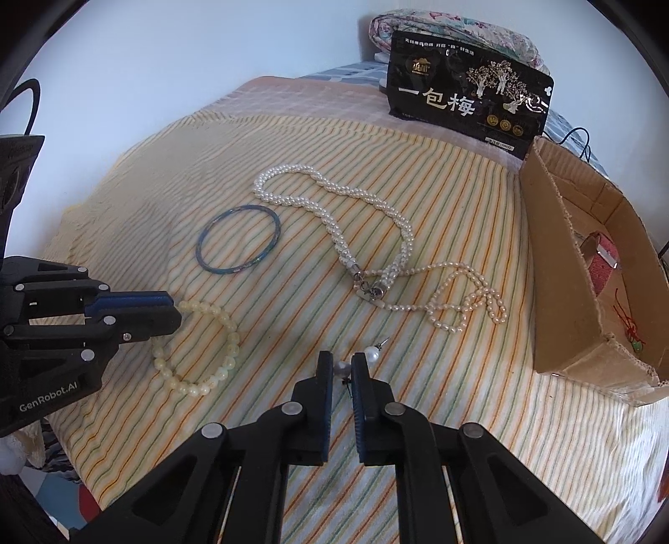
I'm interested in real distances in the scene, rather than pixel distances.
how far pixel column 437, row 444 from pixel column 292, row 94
0.552 m.
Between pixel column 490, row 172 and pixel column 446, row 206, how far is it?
0.109 m.
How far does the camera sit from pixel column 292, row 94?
0.389 m.
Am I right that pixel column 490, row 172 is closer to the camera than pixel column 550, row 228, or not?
No.
